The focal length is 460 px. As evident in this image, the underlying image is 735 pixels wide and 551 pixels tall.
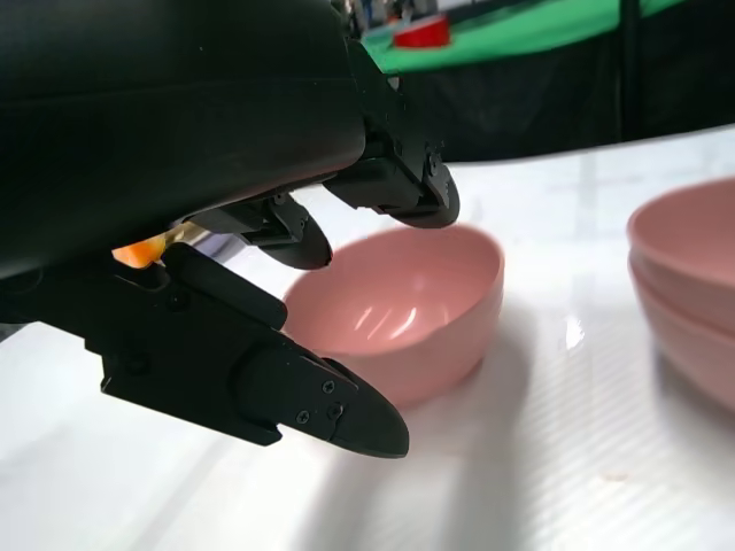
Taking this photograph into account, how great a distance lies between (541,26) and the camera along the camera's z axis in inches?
25.53

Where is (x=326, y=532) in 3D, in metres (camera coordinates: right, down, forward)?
(-0.019, 0.105, 0.185)

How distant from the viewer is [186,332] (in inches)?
3.54

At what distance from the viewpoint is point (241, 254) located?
48.1cm

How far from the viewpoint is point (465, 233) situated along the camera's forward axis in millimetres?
241

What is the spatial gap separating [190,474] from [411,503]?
0.12 metres

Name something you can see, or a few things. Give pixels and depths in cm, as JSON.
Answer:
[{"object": "bowl", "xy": [402, 311], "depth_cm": 27.3}]

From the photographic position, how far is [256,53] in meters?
0.07

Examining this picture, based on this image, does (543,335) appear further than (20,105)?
Yes

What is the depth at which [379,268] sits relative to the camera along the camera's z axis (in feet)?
0.90

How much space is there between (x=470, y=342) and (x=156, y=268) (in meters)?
0.14

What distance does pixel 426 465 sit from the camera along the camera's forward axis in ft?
0.65

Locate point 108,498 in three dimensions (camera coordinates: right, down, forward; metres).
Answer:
(-0.141, 0.119, 0.239)

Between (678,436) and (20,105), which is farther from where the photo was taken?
(678,436)

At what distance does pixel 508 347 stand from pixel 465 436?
6.2 cm

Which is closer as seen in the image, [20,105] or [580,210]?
[20,105]

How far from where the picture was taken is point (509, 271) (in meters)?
0.31

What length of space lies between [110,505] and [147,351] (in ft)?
0.67
